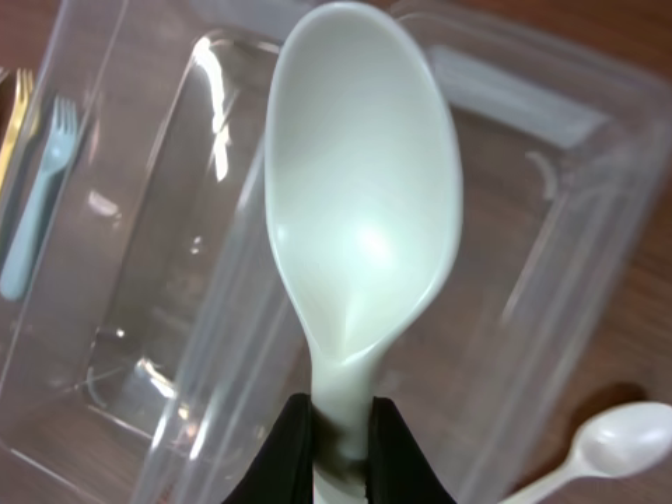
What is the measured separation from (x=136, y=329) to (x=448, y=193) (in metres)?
0.290

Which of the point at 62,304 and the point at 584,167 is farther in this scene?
the point at 62,304

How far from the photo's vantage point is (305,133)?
4.56 inches

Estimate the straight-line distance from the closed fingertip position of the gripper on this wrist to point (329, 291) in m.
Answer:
0.028

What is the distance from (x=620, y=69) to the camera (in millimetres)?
270

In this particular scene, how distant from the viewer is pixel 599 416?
26.3 cm

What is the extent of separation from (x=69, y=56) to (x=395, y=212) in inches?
13.49

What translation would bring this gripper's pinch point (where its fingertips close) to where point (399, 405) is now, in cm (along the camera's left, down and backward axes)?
(-4.1, 6.5, -20.0)

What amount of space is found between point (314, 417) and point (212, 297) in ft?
0.807

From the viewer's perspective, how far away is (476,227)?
0.285 meters

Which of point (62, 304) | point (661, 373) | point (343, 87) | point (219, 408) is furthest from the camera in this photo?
point (62, 304)

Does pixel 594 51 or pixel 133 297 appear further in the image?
pixel 133 297

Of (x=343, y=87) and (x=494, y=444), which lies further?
(x=494, y=444)

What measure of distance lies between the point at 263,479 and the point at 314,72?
0.292ft

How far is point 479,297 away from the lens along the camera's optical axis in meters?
0.285

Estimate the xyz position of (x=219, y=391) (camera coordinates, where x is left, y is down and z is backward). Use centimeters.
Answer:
(8.1, 9.7, -31.9)

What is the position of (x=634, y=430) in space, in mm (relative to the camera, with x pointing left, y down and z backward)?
(-173, 103, -258)

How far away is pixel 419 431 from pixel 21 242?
324mm

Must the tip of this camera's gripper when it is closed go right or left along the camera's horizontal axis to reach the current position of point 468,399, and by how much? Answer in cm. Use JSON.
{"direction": "right", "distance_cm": 8.3}

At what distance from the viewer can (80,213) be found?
0.339 m

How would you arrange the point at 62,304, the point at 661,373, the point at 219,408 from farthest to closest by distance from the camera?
1. the point at 62,304
2. the point at 219,408
3. the point at 661,373

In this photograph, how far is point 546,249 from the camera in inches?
10.94

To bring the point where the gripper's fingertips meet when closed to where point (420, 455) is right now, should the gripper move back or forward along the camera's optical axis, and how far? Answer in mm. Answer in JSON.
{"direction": "back", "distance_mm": 27}

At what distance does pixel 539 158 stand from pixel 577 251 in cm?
6.1

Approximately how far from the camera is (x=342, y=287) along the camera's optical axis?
4.31 inches

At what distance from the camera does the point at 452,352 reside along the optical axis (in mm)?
288

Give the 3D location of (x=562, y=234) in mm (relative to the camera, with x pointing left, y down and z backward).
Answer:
(-139, -11, -276)
